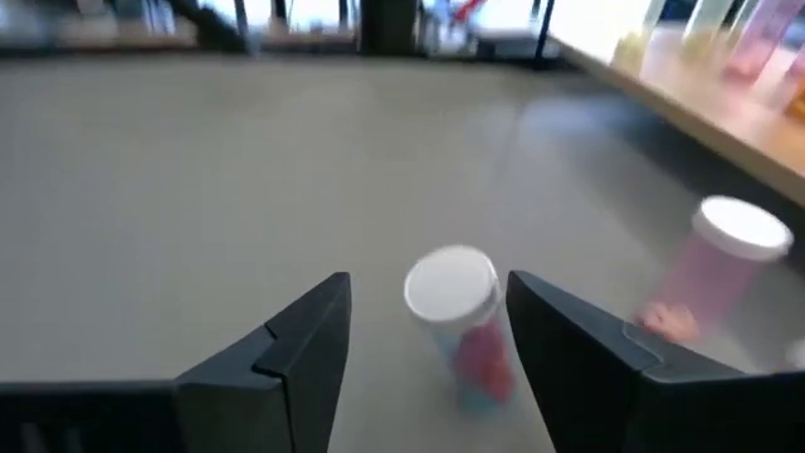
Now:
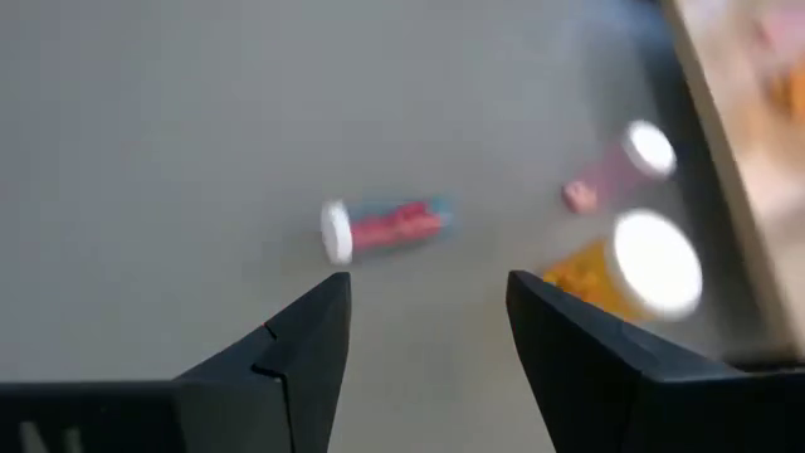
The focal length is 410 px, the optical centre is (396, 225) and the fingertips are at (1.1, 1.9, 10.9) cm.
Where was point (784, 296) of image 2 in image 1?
out of view
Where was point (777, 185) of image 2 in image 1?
out of view
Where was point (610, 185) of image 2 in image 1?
[706, 295]
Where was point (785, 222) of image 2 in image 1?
out of view
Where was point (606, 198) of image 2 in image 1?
[709, 315]
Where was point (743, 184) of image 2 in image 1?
out of view
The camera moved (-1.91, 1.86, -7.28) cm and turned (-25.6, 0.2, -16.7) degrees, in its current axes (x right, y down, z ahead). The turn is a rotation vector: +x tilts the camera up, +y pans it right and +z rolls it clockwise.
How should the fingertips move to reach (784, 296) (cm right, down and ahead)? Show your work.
Match in image 1: out of view, so can't triangulate
Estimated depth ≈ 21.4 cm
Right of the camera ≈ 20.6 cm
Down from the camera ≈ 3.7 cm
From the fingertips = (right, down, depth) - fingertips = (20.6, 3.7, 21.4) - (1.1, 1.9, 10.9) = (19.5, 1.8, 10.5) cm
Between the fingers? no
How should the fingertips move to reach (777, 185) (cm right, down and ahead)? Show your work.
Match in image 1: out of view, so can't triangulate
Estimated depth ≈ 24.4 cm
Right of the camera ≈ 23.1 cm
Down from the camera ≈ -2.4 cm
From the fingertips = (right, down, depth) - fingertips = (23.1, -2.4, 24.4) - (1.1, 1.9, 10.9) = (22.0, -4.3, 13.5) cm
Between the fingers? no
